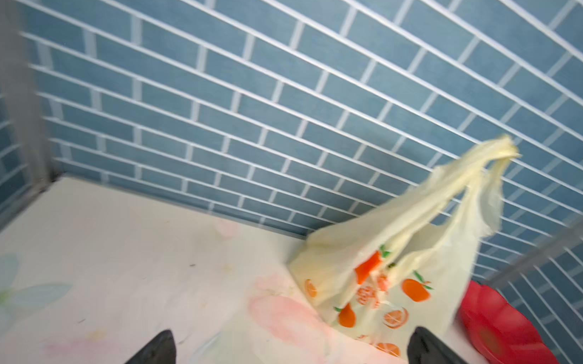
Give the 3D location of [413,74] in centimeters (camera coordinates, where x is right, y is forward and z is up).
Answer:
(19.5, 38.7, 16.0)

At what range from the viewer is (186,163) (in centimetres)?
45.3

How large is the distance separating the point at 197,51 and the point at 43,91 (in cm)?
24.8

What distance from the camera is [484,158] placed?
287 millimetres

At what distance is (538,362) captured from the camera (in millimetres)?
544

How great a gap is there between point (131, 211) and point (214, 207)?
15.1 cm

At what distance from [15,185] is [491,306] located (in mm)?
1098

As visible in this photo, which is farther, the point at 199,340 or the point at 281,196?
the point at 281,196

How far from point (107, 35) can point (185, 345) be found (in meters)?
0.420

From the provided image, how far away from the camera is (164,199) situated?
0.498m

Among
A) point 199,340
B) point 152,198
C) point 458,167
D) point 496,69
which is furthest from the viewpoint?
point 152,198

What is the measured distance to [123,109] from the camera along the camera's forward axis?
39.2cm

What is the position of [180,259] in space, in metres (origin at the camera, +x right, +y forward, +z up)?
(-0.196, 0.419, -0.130)

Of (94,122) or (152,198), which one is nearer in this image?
(94,122)

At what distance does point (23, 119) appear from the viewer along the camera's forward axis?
0.374 meters

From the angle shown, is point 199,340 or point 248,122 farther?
point 248,122

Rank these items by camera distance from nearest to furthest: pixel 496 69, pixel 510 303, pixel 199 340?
pixel 199 340, pixel 496 69, pixel 510 303

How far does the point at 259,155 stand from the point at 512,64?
1.453 feet

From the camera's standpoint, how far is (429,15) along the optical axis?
348 mm

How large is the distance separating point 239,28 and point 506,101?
465 mm

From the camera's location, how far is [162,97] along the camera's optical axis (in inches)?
15.11

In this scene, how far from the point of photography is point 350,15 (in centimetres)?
34.2

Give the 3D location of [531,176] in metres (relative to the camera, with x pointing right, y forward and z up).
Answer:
(0.536, 0.527, 0.010)
